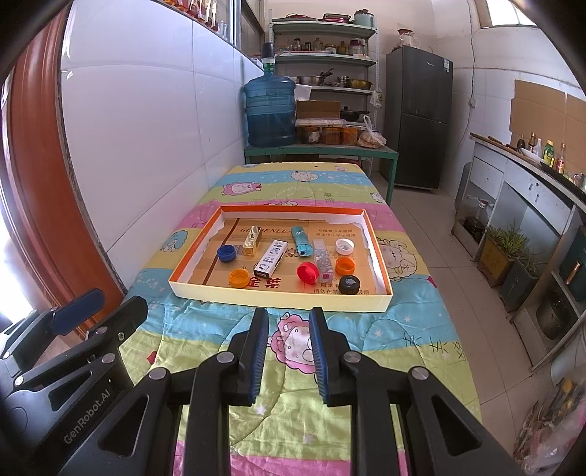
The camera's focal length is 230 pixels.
**checking depth order, the white box at x=270, y=257 or the shallow cardboard tray at x=278, y=295 nearer the camera?**
The shallow cardboard tray

**How much is the distance from the white tiled wall at x=147, y=128 to the gold box at x=252, y=241?**
318 millimeters

**Range to the spot at pixel x=197, y=218?**
487 millimeters

**Checking: how far is the white tiled wall at x=147, y=128 from my camera right now?**
322 millimeters

**Distance from the table at x=293, y=183 to the teal lighter at x=301, y=239?**
320 millimeters

**Guess how far the gold box at x=252, y=241 is from the lens.**
367 millimeters

**How far is the table at x=293, y=183 from me, looking through this camera?**
638 millimeters

**How far from the camera would you say the teal lighter at x=301, y=239 is?**
377 millimeters

